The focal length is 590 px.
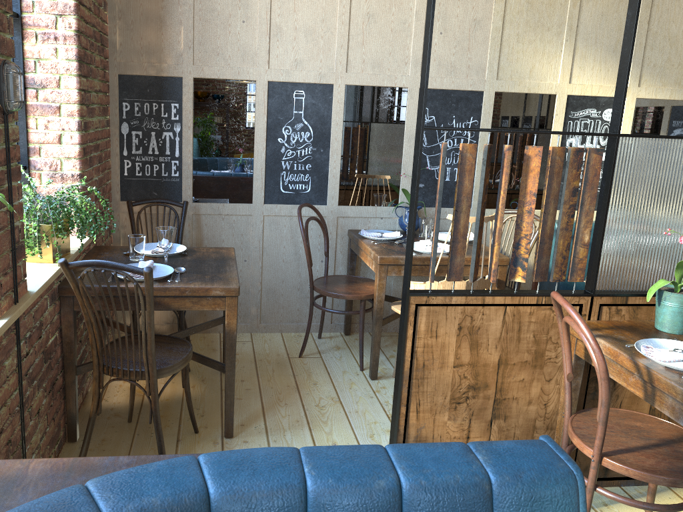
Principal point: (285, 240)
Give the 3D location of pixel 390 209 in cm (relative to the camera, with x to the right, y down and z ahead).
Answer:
(69, -21, 389)

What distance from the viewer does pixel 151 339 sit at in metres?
2.22

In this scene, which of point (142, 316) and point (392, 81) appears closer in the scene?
point (142, 316)

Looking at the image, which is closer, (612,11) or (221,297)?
(221,297)

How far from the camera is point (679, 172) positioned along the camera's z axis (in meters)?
2.19

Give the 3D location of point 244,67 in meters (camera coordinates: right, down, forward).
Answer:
(-0.25, -1.06, 3.59)

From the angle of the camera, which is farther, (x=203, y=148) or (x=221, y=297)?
(x=203, y=148)

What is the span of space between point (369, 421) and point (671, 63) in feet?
10.3

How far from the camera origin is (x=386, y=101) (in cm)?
374

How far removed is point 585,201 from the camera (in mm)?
2151

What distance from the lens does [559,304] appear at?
2.01 m

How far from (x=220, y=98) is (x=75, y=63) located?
1055mm

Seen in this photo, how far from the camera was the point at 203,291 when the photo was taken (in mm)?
2487

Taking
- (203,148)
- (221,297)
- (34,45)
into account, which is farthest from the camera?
(203,148)

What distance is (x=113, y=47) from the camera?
348cm

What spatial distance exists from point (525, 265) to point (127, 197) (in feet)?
8.00

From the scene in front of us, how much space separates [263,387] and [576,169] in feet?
6.22

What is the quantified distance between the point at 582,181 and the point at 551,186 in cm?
12

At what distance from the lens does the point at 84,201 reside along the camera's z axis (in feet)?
8.13

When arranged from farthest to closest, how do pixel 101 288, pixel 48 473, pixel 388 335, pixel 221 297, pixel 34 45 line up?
pixel 388 335
pixel 34 45
pixel 221 297
pixel 101 288
pixel 48 473

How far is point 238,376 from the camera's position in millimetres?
3303

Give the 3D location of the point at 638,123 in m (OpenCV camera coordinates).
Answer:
(2.38, -0.80, 3.97)

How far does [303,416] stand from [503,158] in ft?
5.13
